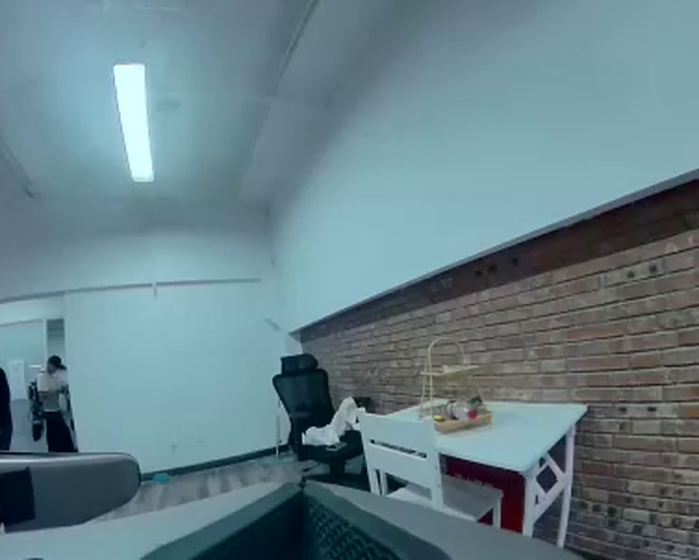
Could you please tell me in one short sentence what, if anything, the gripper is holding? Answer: The gripper doesn't appear to be holding anything.
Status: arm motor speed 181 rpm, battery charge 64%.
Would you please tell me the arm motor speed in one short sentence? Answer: The arm motor speed is 181 rpm.
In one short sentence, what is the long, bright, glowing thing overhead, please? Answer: It is a ceiling light.
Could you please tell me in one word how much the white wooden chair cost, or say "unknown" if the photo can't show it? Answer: Unknown
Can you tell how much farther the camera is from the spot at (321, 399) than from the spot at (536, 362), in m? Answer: about 1.07 meters
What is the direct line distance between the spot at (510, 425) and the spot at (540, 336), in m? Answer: about 0.42 meters
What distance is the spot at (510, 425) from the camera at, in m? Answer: about 0.83 meters
